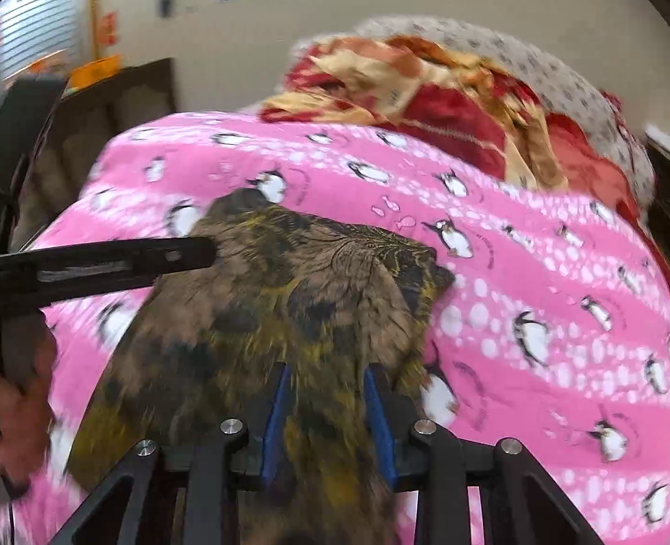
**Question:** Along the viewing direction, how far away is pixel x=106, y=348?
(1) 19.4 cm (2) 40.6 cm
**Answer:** 1

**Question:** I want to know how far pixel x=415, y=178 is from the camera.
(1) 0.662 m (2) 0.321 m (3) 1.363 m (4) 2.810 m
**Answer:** 2

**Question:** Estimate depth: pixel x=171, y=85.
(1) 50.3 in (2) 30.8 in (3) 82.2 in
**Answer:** 1

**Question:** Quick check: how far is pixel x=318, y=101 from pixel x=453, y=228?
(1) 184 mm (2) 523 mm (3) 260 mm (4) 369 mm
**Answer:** 4

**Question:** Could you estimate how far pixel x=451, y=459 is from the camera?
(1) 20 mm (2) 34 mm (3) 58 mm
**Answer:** 3

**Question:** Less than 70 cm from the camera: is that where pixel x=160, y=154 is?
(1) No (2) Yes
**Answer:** 2

